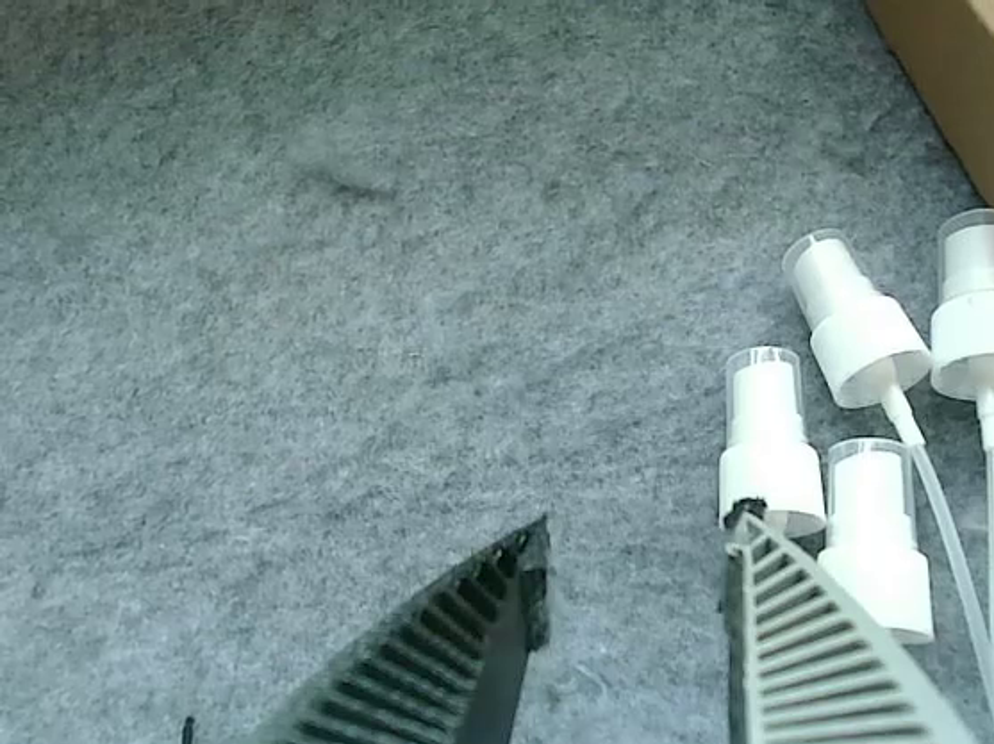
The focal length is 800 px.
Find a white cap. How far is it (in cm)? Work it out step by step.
Position in the image: (869, 553)
Edge pixels: (827, 548), (914, 537)
Size in the image = sqrt((914 - 827)**2 + (548 - 537)**2) = 88 px
Actual size ~ 1.8 cm
Distance from the camera = focal length * actual size / size in the image = 800 * 1.8 / 88 = 16.4 cm
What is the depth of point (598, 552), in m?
0.20
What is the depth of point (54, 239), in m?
0.27
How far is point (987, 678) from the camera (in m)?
0.17
